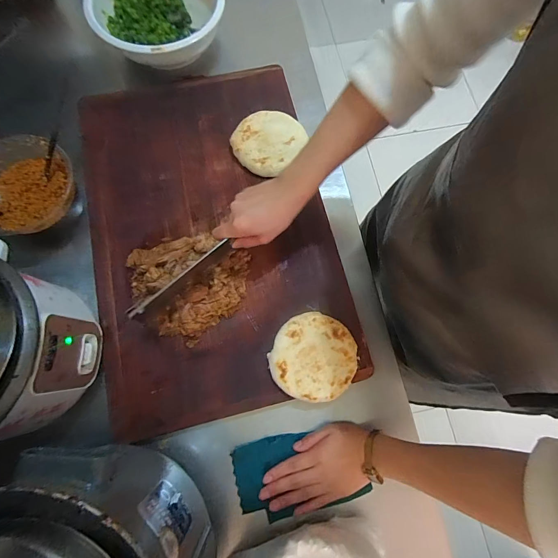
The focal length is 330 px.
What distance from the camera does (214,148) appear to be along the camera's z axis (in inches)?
22.79

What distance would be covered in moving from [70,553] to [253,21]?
86.3 cm

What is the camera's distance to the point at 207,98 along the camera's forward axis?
60.5cm

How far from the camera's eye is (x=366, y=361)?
1.604ft

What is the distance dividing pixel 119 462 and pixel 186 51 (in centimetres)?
64.1

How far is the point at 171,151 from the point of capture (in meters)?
0.58

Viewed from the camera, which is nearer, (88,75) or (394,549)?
(394,549)

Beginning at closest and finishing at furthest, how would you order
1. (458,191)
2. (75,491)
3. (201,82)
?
(458,191), (75,491), (201,82)

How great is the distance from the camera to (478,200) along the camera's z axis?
241mm

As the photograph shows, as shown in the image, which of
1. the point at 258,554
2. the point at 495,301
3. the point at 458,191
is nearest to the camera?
the point at 495,301

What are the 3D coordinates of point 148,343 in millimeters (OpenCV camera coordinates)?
(-193, 95, 497)

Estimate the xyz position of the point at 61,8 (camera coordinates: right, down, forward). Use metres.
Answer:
(-0.482, -0.602, 0.733)

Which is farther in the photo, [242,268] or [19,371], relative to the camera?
[242,268]

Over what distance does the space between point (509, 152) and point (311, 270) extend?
337 millimetres

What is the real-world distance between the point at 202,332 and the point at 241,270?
11.0 centimetres

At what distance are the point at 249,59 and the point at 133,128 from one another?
291mm

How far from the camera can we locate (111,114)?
58.3 cm

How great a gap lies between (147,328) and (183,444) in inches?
6.99

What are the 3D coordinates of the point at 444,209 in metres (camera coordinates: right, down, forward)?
(0.148, -0.062, 0.286)

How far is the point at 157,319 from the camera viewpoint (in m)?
0.49

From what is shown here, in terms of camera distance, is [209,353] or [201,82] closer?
[209,353]

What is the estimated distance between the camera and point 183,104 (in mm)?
599

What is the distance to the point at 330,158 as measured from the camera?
1.279 feet
